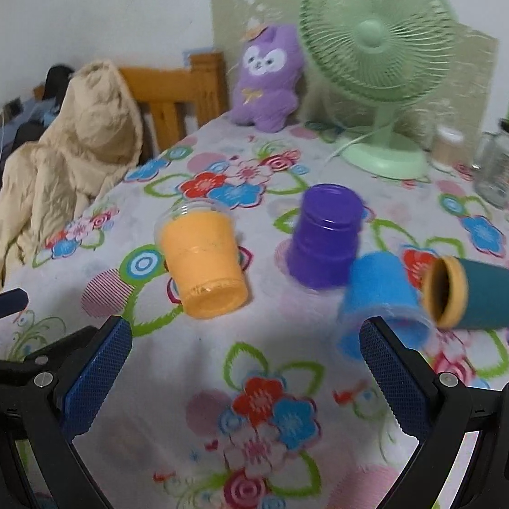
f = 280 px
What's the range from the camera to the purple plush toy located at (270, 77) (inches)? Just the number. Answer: 17.7
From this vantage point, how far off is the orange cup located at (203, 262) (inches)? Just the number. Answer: 8.3
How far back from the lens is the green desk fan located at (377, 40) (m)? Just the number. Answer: 0.238
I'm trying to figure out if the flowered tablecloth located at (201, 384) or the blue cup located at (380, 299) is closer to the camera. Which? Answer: blue cup
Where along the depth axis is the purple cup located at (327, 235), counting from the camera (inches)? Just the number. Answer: 8.1
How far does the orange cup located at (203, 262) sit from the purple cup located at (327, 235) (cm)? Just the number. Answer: 9.6
